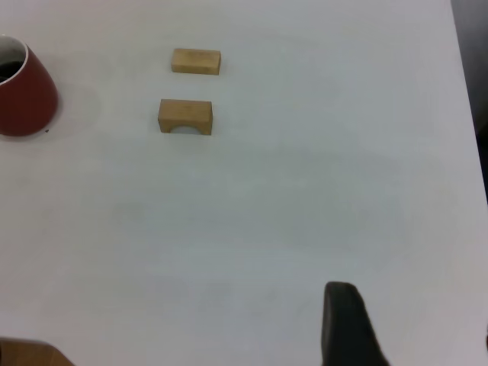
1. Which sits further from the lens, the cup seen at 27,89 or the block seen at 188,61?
The block
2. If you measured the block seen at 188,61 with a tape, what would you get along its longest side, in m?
Approximately 0.062 m
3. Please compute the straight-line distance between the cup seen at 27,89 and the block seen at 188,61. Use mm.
Approximately 199 mm
